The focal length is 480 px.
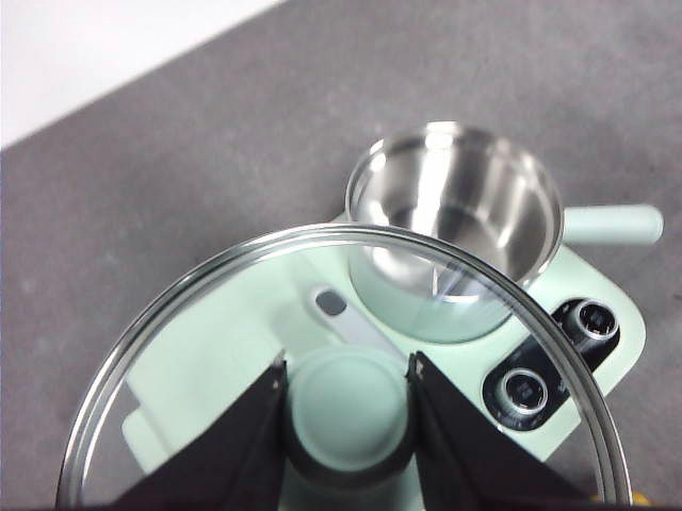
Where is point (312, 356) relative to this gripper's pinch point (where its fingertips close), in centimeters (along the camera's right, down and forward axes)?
(-0.9, -0.6, -1.1)

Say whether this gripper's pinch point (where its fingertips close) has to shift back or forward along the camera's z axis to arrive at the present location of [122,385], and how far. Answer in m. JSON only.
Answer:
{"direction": "forward", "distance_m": 0.028}

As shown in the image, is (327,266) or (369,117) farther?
(369,117)

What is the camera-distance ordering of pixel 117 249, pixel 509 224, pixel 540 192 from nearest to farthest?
pixel 540 192, pixel 509 224, pixel 117 249

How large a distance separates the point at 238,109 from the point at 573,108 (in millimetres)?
408

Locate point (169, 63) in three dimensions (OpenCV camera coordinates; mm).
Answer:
(-237, -255, 643)

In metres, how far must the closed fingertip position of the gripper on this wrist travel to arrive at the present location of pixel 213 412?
0.25

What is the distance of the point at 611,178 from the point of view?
1.754 ft

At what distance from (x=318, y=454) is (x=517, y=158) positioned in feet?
1.09

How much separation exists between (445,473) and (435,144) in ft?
1.09

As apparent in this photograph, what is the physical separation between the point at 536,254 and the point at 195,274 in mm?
271

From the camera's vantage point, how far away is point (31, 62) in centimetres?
53.4

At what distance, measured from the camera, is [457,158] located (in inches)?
15.76

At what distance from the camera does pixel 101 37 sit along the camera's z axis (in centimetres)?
56.9

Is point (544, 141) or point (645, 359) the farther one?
point (544, 141)

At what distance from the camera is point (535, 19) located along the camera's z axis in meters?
0.67

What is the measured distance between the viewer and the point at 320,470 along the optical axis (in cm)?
9.8

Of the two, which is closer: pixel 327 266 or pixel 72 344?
pixel 327 266

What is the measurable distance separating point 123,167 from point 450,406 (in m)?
0.56

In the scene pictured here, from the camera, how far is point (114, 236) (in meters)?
0.51

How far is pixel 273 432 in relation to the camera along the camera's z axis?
100mm

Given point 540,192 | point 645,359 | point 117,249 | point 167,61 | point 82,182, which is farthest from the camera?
point 167,61

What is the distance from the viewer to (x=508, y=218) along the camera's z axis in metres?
0.41

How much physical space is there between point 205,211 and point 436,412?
47.2 cm

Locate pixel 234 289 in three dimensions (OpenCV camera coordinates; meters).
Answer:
(-0.091, 0.027, 0.384)

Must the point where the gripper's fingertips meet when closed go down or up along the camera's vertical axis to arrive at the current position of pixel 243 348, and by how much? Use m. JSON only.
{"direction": "down", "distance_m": 0.040}

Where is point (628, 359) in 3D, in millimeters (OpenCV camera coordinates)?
(218, 81, 380)
